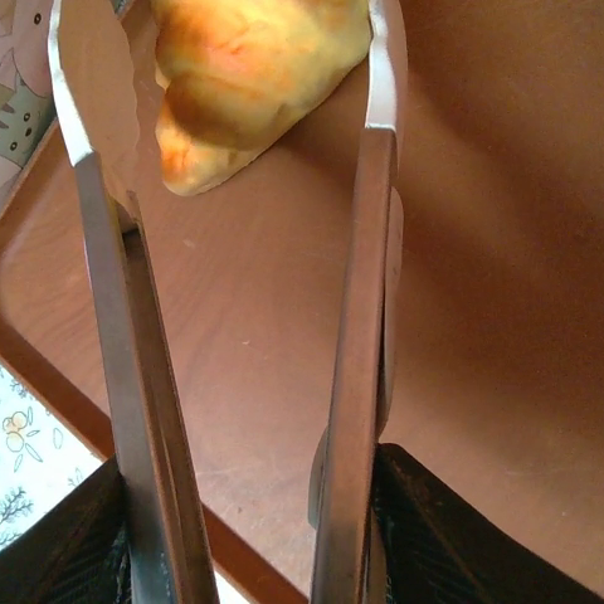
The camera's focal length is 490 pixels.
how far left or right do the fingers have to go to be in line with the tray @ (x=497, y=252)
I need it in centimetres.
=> right: 8.1 centimetres
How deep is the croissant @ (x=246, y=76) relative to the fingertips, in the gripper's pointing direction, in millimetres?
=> 101 millimetres
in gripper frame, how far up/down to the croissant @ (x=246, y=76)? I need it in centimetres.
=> up: 6.7 centimetres
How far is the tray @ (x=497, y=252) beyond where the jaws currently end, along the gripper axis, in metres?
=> 0.082 metres
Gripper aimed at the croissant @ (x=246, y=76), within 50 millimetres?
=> no
